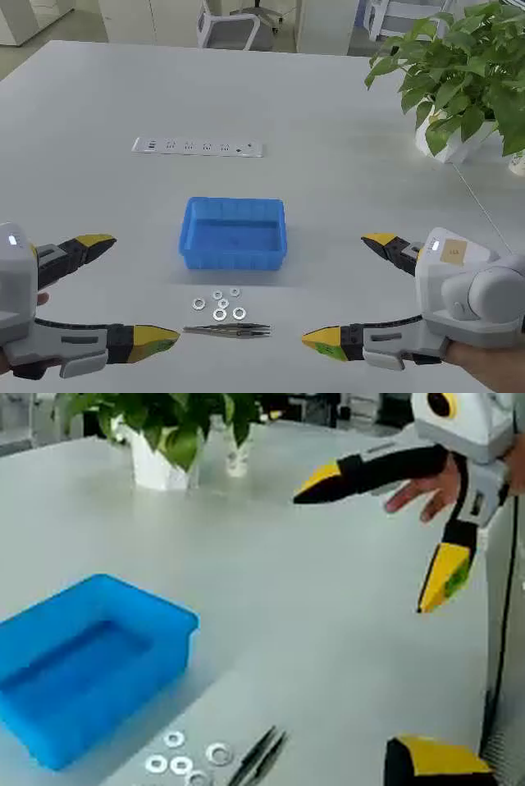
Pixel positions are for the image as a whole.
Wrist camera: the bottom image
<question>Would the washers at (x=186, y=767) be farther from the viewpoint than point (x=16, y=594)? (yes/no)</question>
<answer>No.</answer>
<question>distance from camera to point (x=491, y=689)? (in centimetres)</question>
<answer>37</answer>
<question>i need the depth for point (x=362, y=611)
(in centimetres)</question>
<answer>46</answer>
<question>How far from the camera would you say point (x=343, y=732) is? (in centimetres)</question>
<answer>31</answer>
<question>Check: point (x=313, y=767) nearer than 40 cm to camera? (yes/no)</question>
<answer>Yes.</answer>
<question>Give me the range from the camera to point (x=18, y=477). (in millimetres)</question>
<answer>780</answer>
